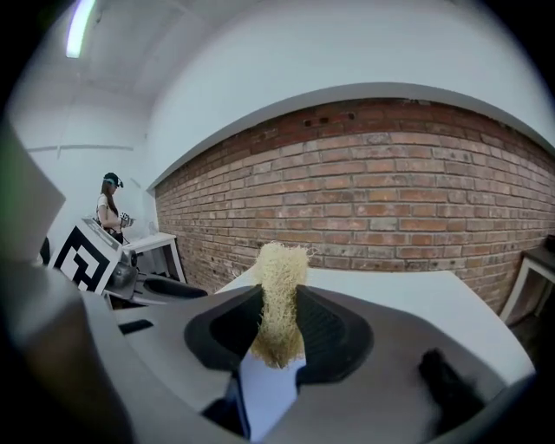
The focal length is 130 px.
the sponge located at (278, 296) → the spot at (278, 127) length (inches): 28.9
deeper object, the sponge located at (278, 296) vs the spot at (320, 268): spot at (320, 268)
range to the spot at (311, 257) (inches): 24.1
